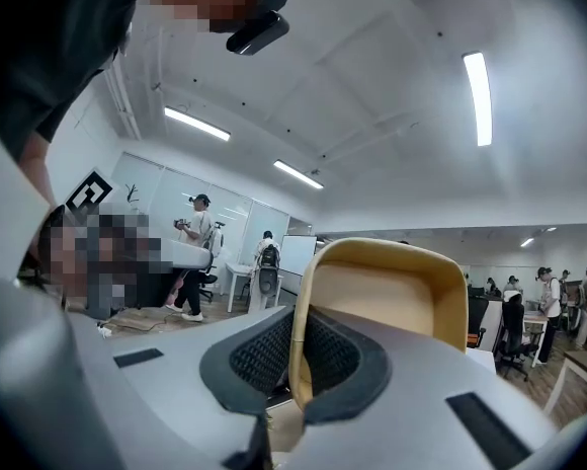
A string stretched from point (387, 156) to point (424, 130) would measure 106 cm.
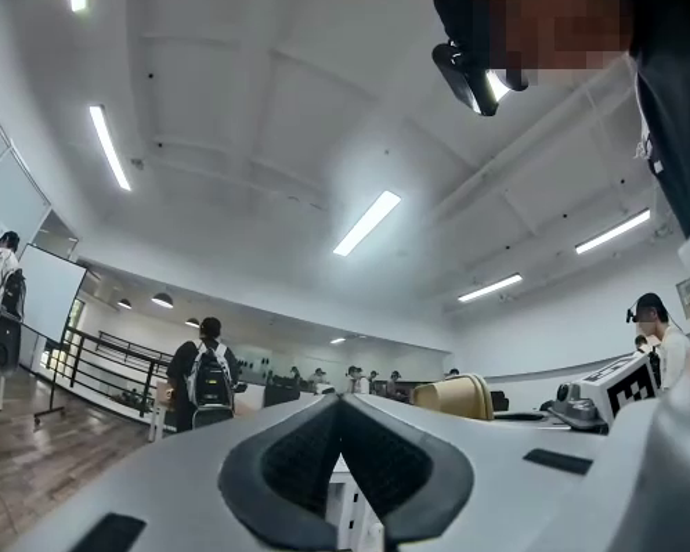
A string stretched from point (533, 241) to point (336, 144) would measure 360 cm.
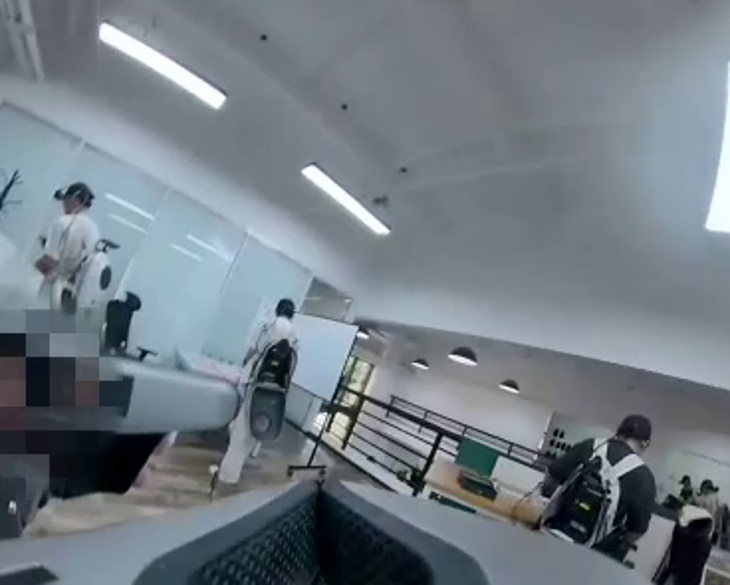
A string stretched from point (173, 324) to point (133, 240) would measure 110 cm.
